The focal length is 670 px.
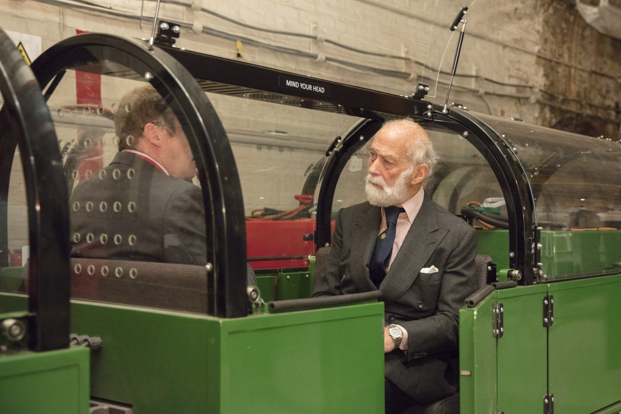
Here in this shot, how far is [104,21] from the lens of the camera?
12.0ft

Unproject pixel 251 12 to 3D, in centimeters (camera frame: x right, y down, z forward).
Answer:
(-25, -81, 280)

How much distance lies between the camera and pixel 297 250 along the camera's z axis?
433cm

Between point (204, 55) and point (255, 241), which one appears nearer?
point (204, 55)

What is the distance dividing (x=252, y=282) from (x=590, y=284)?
2.17m

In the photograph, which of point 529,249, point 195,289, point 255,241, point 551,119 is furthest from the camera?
point 551,119

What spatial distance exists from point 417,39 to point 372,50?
0.23 m

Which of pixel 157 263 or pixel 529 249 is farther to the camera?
pixel 529 249

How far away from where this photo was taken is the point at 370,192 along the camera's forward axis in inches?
120

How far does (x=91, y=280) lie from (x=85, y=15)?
2042 mm

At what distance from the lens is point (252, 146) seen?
4.82m

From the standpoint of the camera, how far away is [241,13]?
2.72 meters

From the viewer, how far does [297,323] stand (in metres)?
1.91

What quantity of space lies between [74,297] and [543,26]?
7.06 meters

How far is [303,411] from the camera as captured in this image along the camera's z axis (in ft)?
6.34

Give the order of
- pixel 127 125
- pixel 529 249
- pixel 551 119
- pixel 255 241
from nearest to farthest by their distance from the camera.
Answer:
pixel 127 125 < pixel 529 249 < pixel 255 241 < pixel 551 119

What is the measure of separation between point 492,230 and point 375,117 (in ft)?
2.76

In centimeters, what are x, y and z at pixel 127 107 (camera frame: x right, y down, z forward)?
(-59, -32, 216)

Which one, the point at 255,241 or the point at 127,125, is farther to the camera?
the point at 255,241

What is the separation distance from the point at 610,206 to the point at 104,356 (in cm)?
324

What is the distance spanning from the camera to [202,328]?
1743mm

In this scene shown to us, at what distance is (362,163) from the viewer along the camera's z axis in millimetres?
4039

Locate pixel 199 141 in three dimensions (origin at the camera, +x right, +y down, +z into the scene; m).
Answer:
(-0.30, -0.18, 1.83)
